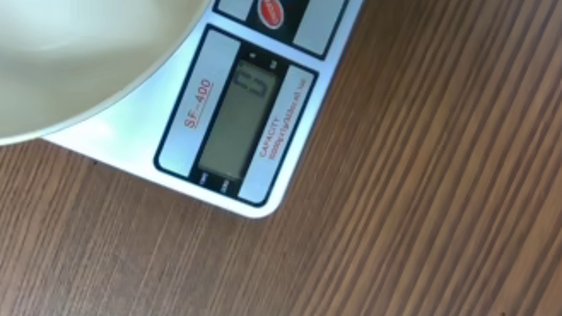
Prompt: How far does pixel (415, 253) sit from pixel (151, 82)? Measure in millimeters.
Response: 157 millimeters

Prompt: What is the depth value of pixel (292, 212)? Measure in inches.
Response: I'd estimate 10.9 inches.

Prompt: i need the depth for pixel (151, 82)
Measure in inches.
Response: Maybe 9.5 inches.

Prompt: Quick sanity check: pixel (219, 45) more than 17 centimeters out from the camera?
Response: Yes

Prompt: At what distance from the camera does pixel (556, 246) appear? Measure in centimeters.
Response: About 29.8 centimeters from the camera.

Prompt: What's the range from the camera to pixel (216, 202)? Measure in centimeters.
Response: I'd say 25.4 centimeters.

